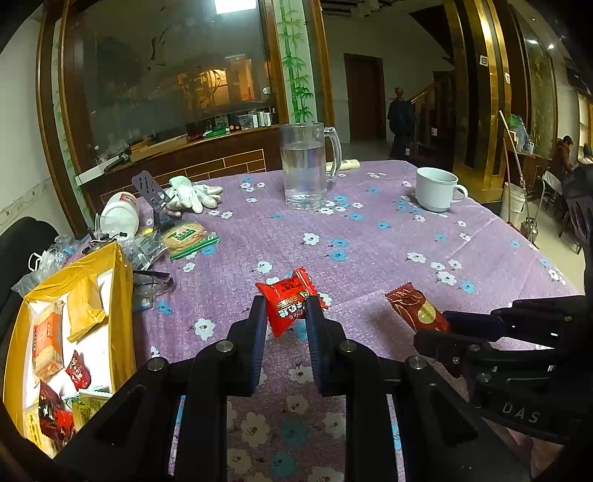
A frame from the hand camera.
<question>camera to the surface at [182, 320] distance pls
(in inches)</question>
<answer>8 in</answer>
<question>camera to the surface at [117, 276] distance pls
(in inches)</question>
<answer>8 in</answer>
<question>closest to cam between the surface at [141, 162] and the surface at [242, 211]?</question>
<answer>the surface at [242, 211]</answer>
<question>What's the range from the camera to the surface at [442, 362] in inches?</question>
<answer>4 in</answer>
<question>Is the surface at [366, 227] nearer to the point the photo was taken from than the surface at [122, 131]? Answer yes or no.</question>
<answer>yes</answer>
